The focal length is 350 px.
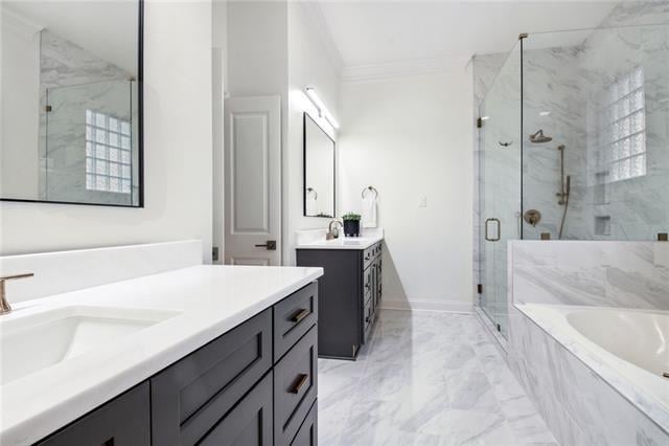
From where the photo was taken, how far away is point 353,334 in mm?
2416

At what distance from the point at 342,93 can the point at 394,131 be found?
748 mm

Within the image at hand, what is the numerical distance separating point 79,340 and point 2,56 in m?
0.63

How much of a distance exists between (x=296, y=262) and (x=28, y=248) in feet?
5.53

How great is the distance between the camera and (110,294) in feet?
2.81

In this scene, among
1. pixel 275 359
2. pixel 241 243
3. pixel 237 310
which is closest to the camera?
pixel 237 310

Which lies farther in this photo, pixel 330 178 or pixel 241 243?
pixel 330 178

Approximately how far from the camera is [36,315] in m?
0.66

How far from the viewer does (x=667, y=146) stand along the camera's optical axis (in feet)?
6.57

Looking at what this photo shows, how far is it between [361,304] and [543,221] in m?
1.32

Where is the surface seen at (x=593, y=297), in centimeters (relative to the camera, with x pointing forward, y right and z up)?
(199, 148, -43)

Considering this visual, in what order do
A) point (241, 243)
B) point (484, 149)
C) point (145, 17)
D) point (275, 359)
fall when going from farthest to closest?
point (484, 149) → point (241, 243) → point (145, 17) → point (275, 359)

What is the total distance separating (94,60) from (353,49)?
2921 millimetres

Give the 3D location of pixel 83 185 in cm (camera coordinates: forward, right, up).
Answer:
(95, -69, 10)

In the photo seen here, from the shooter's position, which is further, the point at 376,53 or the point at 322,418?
the point at 376,53

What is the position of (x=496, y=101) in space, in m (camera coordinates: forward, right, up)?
(3.05, 1.42, 1.07)

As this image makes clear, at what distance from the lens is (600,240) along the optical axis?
208cm

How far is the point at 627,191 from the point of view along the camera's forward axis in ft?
7.08

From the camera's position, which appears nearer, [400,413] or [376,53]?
[400,413]

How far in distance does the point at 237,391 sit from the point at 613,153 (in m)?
2.61

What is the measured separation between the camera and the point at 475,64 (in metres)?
3.58

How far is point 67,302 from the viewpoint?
770mm

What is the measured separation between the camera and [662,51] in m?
2.03
